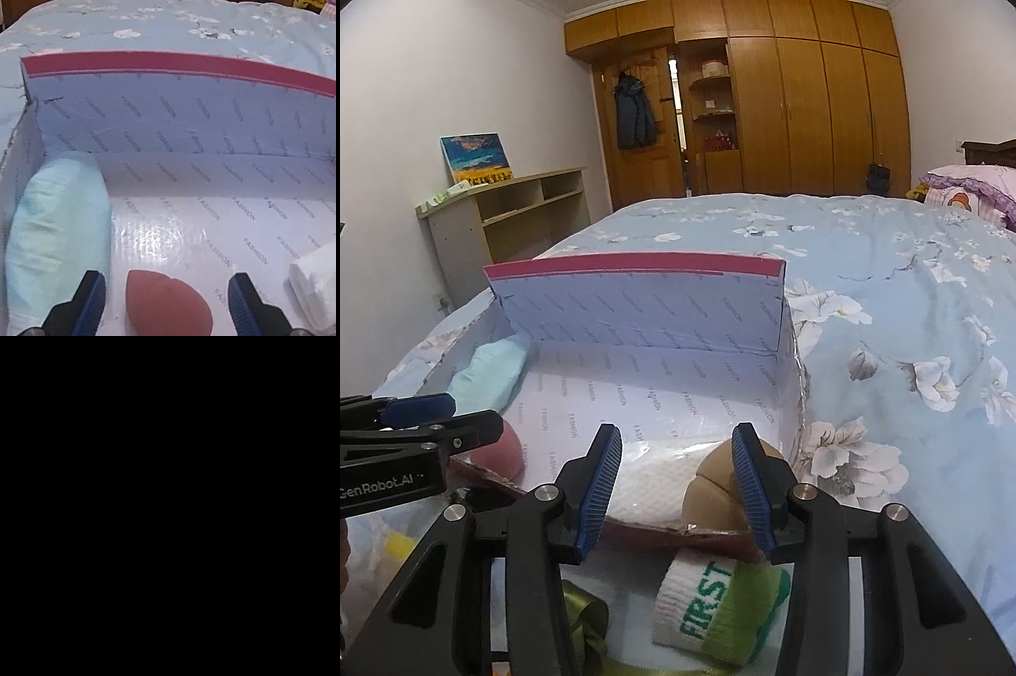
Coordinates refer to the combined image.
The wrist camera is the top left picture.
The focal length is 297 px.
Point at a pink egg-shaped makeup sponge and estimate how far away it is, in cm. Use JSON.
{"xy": [167, 314], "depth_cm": 13.5}
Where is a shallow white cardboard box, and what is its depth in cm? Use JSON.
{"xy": [273, 181], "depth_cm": 23.5}
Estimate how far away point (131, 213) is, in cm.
20.4
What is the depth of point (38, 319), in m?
0.13
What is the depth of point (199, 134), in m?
0.23
